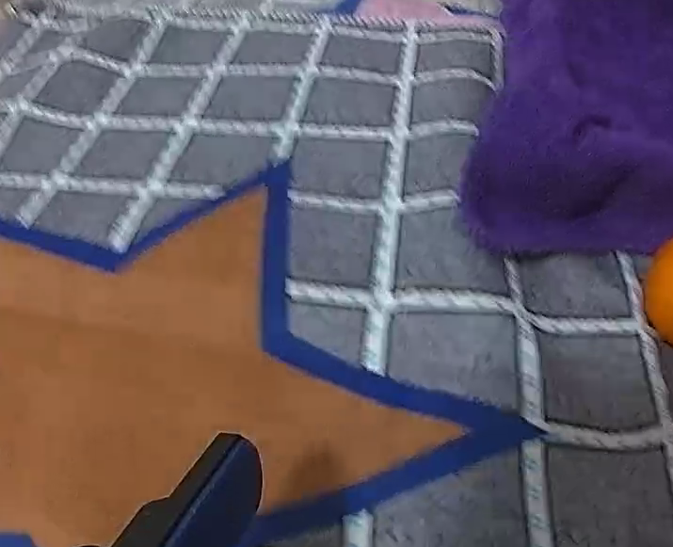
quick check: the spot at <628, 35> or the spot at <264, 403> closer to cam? the spot at <264, 403>
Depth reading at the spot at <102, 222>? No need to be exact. around 185 millimeters
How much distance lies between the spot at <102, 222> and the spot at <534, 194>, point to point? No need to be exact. around 140 millimeters
